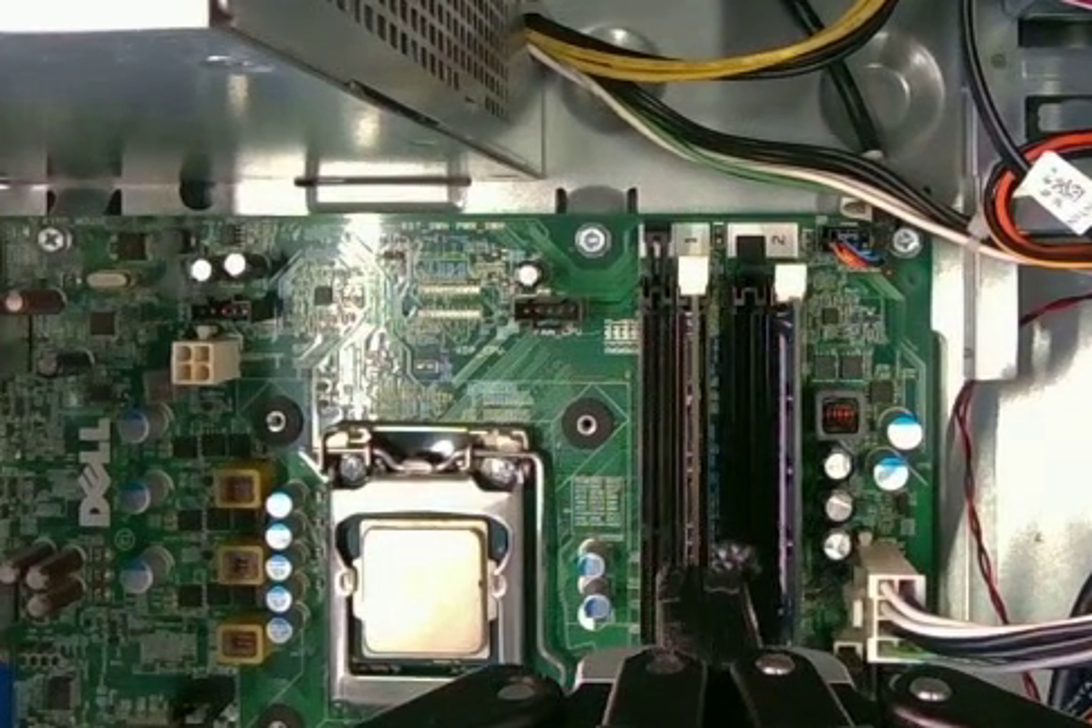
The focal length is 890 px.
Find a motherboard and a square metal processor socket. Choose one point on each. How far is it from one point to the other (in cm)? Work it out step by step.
Motherboard: pixel (286, 472), depth: about 21.3 cm
Square metal processor socket: pixel (421, 569), depth: about 20.6 cm
Offset across the image: about 4.0 cm
Depth offset = 21.3 - 20.6 = 0.7 cm
Distance = sqrt(offset across the image^2 + depth offset^2) = sqrt(4.0^2 + 0.7^2) = 4.1 cm
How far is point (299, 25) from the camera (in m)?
0.083
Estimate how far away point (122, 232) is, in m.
0.215
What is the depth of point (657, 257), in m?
0.203
